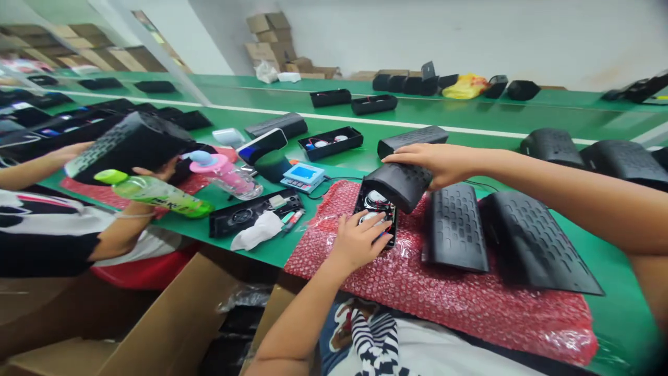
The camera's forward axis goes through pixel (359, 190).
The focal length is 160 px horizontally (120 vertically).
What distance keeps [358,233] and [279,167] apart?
0.352 meters

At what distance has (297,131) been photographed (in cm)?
71.4

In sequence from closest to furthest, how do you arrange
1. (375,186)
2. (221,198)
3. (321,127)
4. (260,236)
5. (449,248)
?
(375,186) < (449,248) < (260,236) < (221,198) < (321,127)

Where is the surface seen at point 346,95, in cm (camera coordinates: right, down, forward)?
(-7.5, -72.8, 95.6)

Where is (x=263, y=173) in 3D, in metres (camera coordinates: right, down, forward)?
(-0.271, -0.065, 0.468)

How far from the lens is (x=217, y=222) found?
16.72 inches

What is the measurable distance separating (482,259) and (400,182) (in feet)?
0.719

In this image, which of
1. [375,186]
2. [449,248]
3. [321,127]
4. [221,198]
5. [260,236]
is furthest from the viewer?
[321,127]

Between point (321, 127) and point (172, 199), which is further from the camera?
point (321, 127)

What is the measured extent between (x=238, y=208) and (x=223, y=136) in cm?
28.0

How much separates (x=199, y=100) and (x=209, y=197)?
3.474 ft

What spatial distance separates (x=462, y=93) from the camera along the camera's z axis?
922 mm

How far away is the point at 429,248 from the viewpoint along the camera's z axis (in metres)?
0.303

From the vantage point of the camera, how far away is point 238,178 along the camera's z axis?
0.412m

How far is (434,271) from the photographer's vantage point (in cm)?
33.1

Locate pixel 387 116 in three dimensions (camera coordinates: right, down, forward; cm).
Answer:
(16.2, -55.8, 93.7)

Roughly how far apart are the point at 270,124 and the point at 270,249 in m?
0.595

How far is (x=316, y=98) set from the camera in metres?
0.961

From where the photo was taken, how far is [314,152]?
0.578 meters

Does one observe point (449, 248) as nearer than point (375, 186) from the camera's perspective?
No

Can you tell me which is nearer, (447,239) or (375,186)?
(375,186)

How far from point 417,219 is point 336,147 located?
422 mm

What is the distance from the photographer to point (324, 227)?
0.407 meters
